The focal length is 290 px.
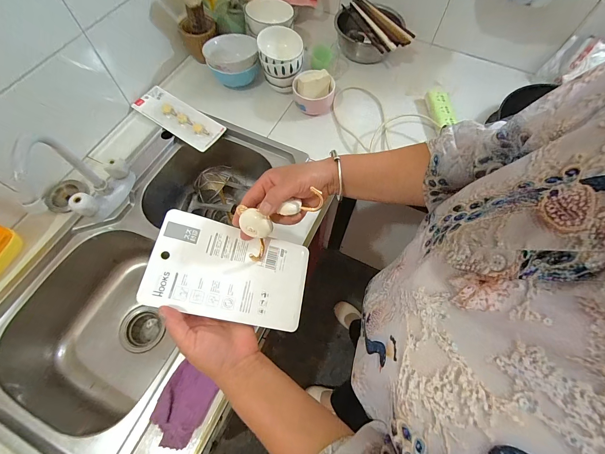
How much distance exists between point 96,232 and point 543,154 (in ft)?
2.547

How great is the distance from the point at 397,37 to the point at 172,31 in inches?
24.34

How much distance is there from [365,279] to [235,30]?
103.4 cm

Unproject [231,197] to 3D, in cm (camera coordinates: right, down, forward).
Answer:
(-21.6, -8.9, 87.9)

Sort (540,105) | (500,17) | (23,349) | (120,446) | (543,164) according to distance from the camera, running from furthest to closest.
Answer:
(500,17) > (23,349) > (120,446) > (540,105) > (543,164)

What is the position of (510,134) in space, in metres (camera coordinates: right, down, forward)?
(0.213, -0.095, 0.296)

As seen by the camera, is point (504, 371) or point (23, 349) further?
point (23, 349)

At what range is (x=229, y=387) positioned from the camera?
1.046 ft

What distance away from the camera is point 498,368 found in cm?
17.0

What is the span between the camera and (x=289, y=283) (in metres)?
0.401

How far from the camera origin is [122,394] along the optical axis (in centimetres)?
65.5

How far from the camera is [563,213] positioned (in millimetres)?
183

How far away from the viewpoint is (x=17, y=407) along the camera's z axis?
50.0cm

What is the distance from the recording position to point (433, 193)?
14.90 inches

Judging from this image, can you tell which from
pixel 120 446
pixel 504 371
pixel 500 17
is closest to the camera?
pixel 504 371

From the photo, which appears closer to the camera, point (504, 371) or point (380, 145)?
point (504, 371)

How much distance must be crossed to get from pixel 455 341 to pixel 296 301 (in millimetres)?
229

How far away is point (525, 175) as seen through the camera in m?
0.235

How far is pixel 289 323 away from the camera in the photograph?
38.3 cm

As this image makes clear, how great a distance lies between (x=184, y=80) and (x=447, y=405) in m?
0.945

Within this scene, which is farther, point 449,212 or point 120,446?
point 120,446

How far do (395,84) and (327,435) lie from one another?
86.4cm

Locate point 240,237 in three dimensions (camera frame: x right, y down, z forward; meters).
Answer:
(-0.084, 0.015, 0.393)
